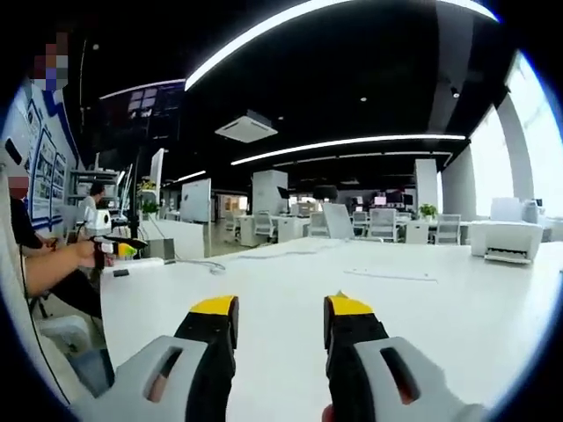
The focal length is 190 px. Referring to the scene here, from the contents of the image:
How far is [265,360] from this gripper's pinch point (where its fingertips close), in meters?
0.130

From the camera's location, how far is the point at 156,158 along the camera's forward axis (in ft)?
9.542

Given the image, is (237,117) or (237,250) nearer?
(237,117)

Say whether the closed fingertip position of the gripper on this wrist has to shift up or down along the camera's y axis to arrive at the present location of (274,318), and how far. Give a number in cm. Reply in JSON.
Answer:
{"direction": "down", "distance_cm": 11.8}

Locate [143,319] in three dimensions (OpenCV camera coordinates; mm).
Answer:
(-221, 171, 200)

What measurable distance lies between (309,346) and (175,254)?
1.977m

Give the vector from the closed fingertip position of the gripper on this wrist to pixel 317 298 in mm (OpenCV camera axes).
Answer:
(63, 120, 222)

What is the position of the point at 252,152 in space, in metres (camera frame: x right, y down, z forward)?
(-0.767, -1.630, 4.710)

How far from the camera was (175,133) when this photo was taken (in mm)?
719

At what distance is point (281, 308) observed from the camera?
310mm

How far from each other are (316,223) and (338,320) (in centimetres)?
379.3

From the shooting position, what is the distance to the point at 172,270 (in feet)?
1.519

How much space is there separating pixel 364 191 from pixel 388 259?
4.961 meters

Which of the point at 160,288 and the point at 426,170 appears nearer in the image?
the point at 160,288

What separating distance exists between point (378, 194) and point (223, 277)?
17.541 ft

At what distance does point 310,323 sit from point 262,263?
37.6 centimetres

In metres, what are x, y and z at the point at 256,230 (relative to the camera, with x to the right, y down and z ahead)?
(-0.556, 0.388, 4.191)

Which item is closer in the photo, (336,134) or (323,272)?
(323,272)

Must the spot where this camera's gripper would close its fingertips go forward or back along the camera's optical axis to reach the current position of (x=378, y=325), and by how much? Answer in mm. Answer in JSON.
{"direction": "back", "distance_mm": 64}

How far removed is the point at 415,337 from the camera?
0.168m

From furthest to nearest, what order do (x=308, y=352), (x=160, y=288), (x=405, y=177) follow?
(x=405, y=177) → (x=160, y=288) → (x=308, y=352)

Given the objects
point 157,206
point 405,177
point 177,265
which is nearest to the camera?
point 177,265

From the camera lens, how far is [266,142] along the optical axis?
14.441 feet

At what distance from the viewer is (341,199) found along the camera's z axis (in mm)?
5323

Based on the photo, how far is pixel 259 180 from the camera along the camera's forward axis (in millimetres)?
5256

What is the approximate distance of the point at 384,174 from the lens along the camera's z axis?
4.677 meters

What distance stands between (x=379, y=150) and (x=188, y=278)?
5300 mm
